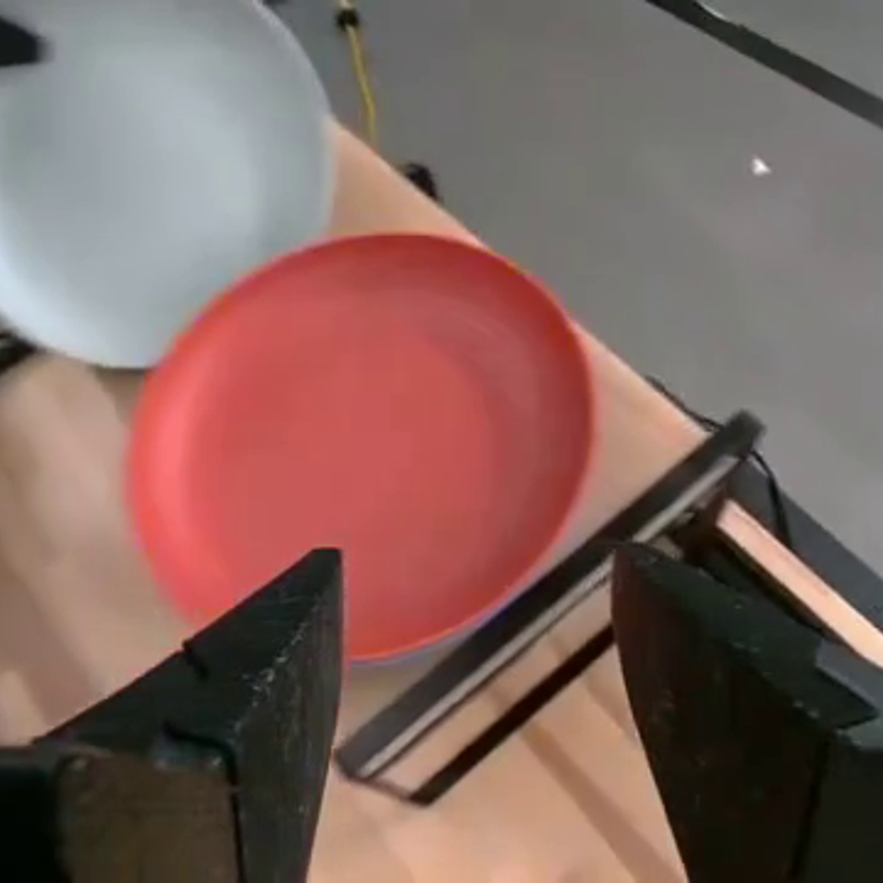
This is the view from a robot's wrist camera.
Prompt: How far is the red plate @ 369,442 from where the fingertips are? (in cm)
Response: 23.5 cm

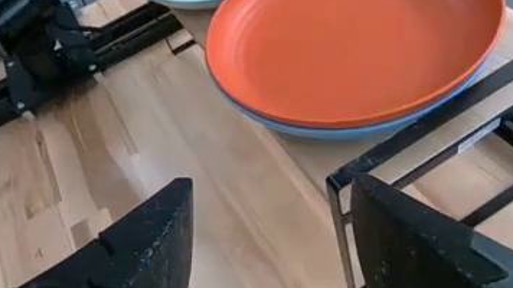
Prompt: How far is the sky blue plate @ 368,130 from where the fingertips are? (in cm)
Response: 16.9 cm

